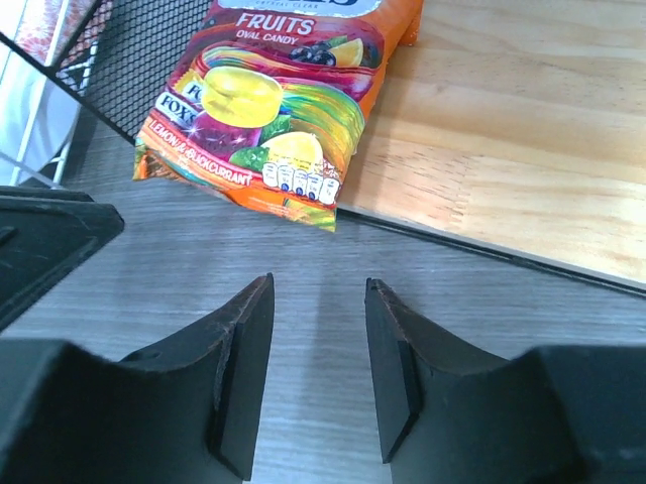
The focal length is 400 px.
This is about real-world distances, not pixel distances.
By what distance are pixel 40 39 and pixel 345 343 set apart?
1.062 ft

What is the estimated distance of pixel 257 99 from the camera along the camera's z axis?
19.5cm

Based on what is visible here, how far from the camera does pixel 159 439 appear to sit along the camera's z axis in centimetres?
5.7

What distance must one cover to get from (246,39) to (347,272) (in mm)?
133

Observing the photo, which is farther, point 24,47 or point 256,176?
point 24,47

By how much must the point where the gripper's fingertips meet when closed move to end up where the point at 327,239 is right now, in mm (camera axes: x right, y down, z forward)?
(4, -19, 67)

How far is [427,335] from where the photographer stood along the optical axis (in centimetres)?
9.0

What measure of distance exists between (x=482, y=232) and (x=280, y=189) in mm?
95

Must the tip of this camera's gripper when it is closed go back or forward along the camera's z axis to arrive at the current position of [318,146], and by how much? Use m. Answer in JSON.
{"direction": "forward", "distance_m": 0.032}

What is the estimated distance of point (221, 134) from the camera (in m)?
0.201

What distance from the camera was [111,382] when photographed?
44 mm

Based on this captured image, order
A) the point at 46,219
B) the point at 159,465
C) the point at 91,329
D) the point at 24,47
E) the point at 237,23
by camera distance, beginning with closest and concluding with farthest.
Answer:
1. the point at 159,465
2. the point at 46,219
3. the point at 237,23
4. the point at 91,329
5. the point at 24,47

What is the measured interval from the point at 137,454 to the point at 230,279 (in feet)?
0.588

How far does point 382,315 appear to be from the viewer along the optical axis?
0.106 meters

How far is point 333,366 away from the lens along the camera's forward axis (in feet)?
0.631

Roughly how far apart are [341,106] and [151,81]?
0.203 m

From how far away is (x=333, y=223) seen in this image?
0.178 meters

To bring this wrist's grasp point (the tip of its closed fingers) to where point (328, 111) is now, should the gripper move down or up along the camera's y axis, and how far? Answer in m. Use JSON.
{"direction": "up", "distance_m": 0.079}

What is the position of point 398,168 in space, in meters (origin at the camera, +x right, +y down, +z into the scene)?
(0.037, -0.037, 0.199)

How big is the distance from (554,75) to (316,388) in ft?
0.625

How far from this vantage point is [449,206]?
0.605ft

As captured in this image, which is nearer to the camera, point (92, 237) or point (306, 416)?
point (92, 237)

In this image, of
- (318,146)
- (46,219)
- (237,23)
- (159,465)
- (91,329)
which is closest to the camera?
(159,465)

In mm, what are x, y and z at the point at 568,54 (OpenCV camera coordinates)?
(119, -91, 190)

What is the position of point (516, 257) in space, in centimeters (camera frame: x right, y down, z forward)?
(8.8, 0.7, 18.0)

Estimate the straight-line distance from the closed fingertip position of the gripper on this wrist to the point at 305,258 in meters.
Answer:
0.068

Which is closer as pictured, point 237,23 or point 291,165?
point 291,165
